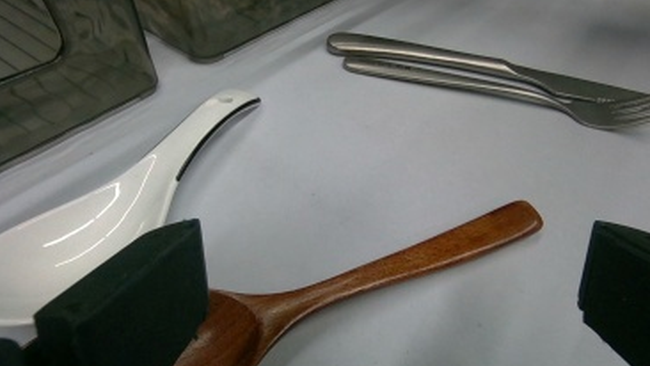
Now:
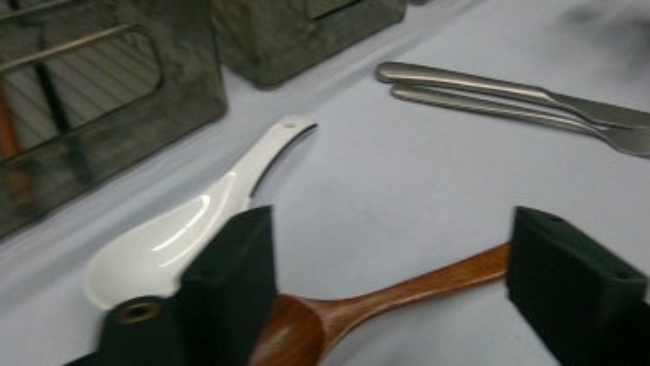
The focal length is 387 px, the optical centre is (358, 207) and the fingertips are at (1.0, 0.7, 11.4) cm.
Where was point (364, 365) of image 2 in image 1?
[307, 365]
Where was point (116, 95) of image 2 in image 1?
[9, 59]
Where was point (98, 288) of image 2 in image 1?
out of view
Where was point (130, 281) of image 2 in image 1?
[11, 287]
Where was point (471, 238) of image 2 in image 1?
[429, 219]
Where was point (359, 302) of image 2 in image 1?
[302, 295]
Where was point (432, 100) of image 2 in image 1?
[389, 73]
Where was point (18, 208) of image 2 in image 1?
out of view
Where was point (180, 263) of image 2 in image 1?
[82, 263]
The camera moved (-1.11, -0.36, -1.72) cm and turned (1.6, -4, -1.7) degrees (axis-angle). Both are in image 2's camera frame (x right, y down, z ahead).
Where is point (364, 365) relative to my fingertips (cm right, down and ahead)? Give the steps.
Same point in image 1: (307, 365)
Lens distortion: small
With the camera's turn undone = (307, 365) rotated by (-1.6, 4, 1.7) degrees = (329, 375)
Shift in x = 329 − 364 = -35 px
Pixels from centre = 329 − 358 = -29 px
Depth = (focal length × move right − pixels from centre × move ahead) ÷ shift = (387 × (-1.11) − (-29) × (-1.72)) ÷ (-35) = (-429.57 − 49.88) ÷ (-35) = -479.45 ÷ (-35) = 13.7 cm
Right of the camera = (x − centre x) × depth ÷ focal length = (364 − 358) × 13.7 ÷ 387 = 0.2 cm
Down from the camera = (y − centre y) × depth ÷ focal length = (365 − 207) × 13.7 ÷ 387 = 5.6 cm
Offset = (right, down, depth) − fingertips = (0.2, 5.6, 13.7) − (1.0, 0.7, 11.4) = (-0.8, 4.9, 2.3) cm
Between the fingers? no
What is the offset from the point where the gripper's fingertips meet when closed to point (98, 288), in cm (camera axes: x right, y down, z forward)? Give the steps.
Same point in image 1: out of view, so can't triangulate
Estimated depth ≈ 12.4 cm
Right of the camera = (x − centre x) × depth ÷ focal length = (98 − 358) × 12.4 ÷ 387 = -8.3 cm
Down from the camera = (y − centre y) × depth ÷ focal length = (288 − 207) × 12.4 ÷ 387 = 2.6 cm
Offset = (right, down, depth) − fingertips = (-8.3, 2.6, 12.4) − (1.0, 0.7, 11.4) = (-9.3, 1.9, 1.0) cm
Between the fingers? no
